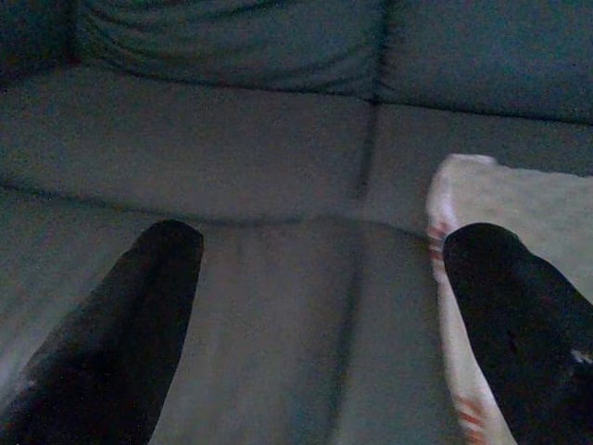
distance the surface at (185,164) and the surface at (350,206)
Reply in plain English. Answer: A string stretched from the surface at (185,164) to the surface at (350,206) would measure 18.0 centimetres.
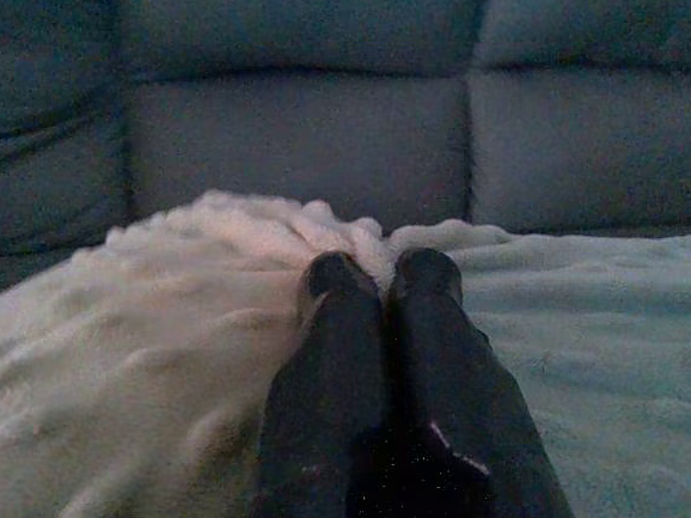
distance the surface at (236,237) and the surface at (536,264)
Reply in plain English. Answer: A string stretched from the surface at (236,237) to the surface at (536,264) would measure 8.3 centimetres.
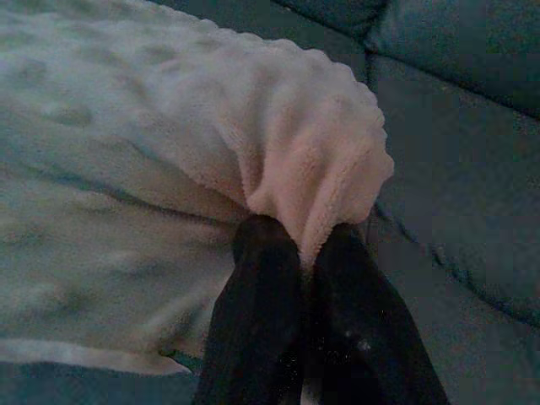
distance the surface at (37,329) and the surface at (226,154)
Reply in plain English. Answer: A string stretched from the surface at (37,329) to the surface at (226,154) would measure 6.0 centimetres.
